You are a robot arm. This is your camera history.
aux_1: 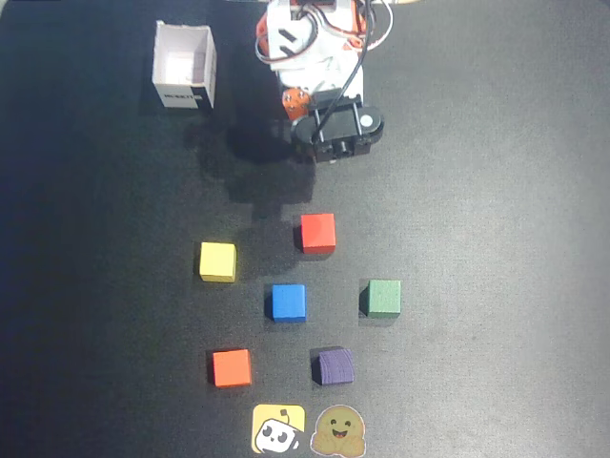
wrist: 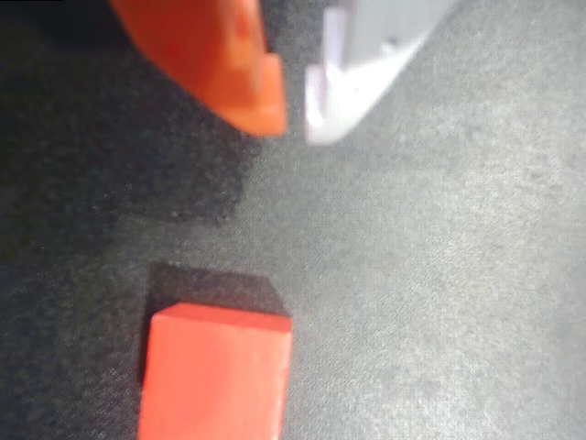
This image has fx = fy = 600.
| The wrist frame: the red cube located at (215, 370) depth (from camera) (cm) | 4.9 |
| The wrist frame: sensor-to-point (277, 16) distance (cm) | 5.6 |
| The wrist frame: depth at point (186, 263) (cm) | 5.6 |
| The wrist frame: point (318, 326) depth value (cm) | 5.7 |
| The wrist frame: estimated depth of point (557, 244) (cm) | 5.6 |
